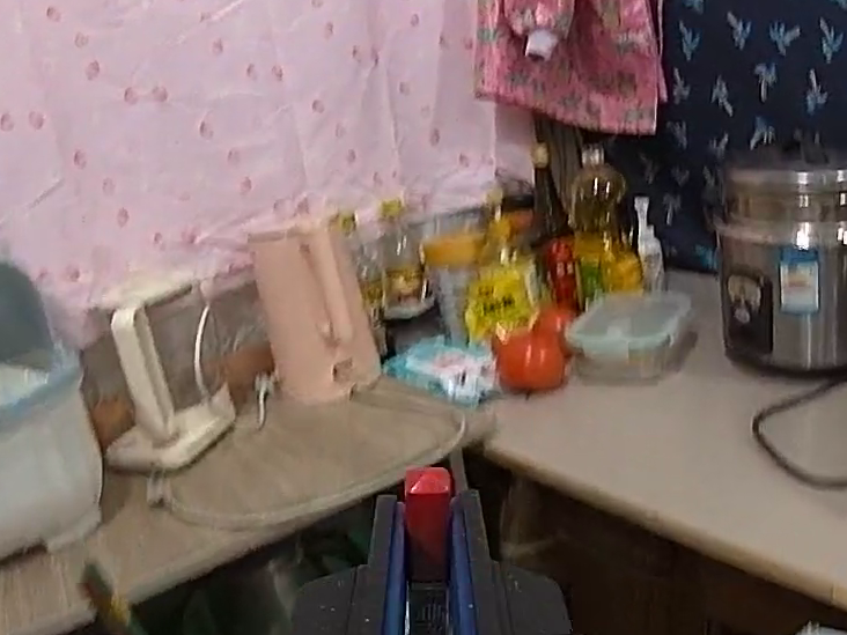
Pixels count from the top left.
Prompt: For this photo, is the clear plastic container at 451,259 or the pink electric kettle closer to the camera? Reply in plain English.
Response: The pink electric kettle is the nearer one.

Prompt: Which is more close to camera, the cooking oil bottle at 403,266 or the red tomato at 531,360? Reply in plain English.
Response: The red tomato is closest.

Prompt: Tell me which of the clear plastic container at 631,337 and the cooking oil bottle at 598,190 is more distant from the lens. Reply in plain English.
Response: the cooking oil bottle

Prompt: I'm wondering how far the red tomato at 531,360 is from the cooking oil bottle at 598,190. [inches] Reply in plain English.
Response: I get 12.2 inches.

